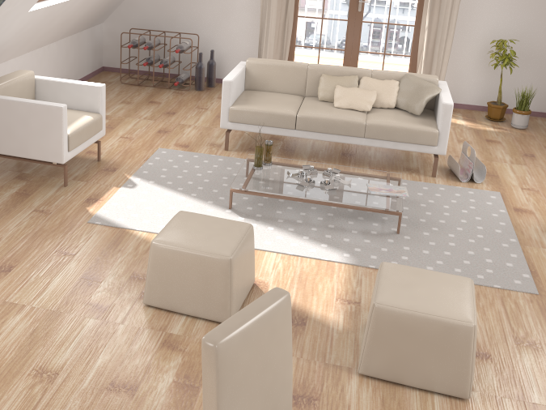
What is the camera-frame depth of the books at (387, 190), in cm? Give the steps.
Edges: (367, 188), (407, 192)
Physical size parallel to the image plane ≈ 28.7 cm
Size in the image = sqrt((407 - 367)^2 + (192 - 188)^2) = 40 px
Focal length ≈ 720 px
Distance from the camera = focal length * physical size / size in the image = 720 * 28.7 / 40 = 516.6 cm
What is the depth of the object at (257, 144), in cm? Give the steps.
Edges: (260, 125), (259, 169)
Physical size parallel to the image plane ≈ 32.8 cm
Size in the image = sqrt((260 - 259)^2 + (169 - 125)^2) = 44 px
Distance from the camera = focal length * physical size / size in the image = 720 * 32.8 / 44 = 536.7 cm
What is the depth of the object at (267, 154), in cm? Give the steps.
Edges: (269, 139), (267, 166)
Physical size parallel to the image plane ≈ 20.3 cm
Size in the image = sqrt((269 - 267)^2 + (166 - 139)^2) = 27 px
Distance from the camera = focal length * physical size / size in the image = 720 * 20.3 / 27 = 541.3 cm
